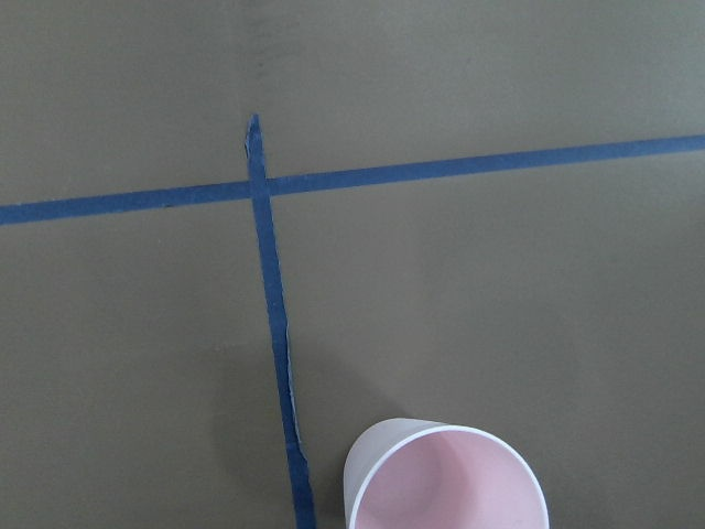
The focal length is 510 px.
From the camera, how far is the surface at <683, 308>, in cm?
approx. 31.1 cm
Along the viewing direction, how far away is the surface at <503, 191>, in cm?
approx. 30.2 cm
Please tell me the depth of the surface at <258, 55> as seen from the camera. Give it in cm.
approx. 28.8 cm
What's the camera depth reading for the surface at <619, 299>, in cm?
approx. 30.5 cm
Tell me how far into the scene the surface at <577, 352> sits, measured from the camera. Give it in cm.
approx. 29.6 cm
